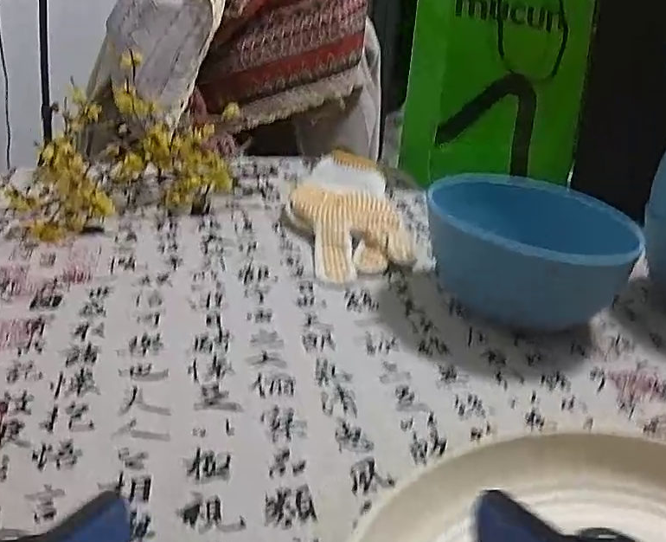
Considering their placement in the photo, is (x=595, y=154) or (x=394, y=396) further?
(x=595, y=154)

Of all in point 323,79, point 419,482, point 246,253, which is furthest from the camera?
point 323,79

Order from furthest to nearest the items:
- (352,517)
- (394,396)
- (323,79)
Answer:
(323,79)
(394,396)
(352,517)

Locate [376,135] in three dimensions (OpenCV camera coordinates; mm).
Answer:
(95, -295, 1385)

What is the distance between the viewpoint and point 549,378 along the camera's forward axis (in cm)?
37.8

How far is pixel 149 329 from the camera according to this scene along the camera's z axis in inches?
15.45

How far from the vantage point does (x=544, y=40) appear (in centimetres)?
63.8

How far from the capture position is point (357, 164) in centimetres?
64.0

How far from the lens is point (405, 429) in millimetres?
323

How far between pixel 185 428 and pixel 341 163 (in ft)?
1.27

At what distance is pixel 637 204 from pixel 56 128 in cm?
159.9

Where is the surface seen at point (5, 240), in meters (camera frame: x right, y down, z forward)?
(-0.278, -0.032, 0.503)

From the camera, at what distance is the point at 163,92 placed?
0.99m

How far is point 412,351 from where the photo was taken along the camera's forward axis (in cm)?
39.2

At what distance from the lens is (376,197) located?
60.2 centimetres

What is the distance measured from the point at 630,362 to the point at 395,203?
31.1 centimetres

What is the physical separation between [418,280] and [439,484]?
0.831 ft

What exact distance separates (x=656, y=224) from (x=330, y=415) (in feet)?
0.99

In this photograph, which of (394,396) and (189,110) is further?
(189,110)

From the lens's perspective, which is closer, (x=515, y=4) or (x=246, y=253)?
(x=246, y=253)

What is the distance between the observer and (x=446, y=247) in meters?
0.41

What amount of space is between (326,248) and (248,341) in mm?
145

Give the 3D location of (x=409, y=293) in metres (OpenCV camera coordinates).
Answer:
(0.055, 0.016, 0.466)
